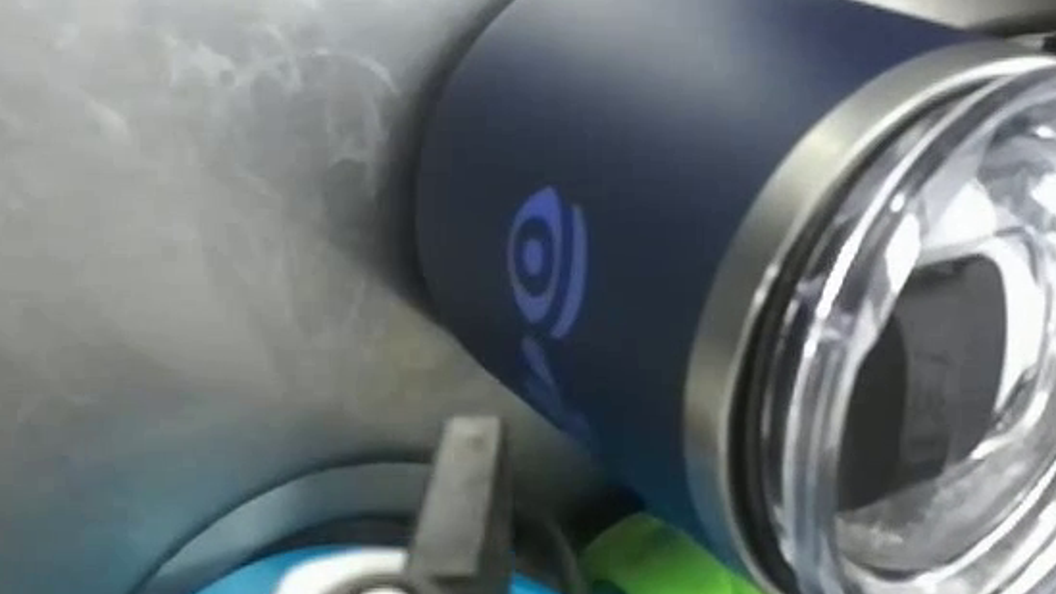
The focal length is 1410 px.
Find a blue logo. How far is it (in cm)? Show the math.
Position in the image: (549, 227)
Edges: (545, 189), (547, 414)
Size in pixels = √((547 − 545)² + (414 − 189)²) = 225 px
True size ≈ 3.6 cm
Depth = focal length × true size / size in pixels = 1410 × 3.6 / 225 = 22.6 cm
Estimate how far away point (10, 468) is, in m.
0.226
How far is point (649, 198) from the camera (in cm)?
19.1
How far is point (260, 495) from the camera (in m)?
0.255
